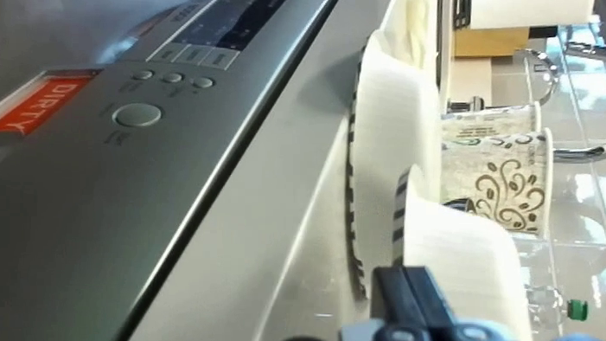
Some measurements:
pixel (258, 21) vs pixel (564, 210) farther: pixel (564, 210)
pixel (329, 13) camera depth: 0.465 meters
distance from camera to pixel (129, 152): 0.272 meters
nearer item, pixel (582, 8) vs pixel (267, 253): pixel (267, 253)
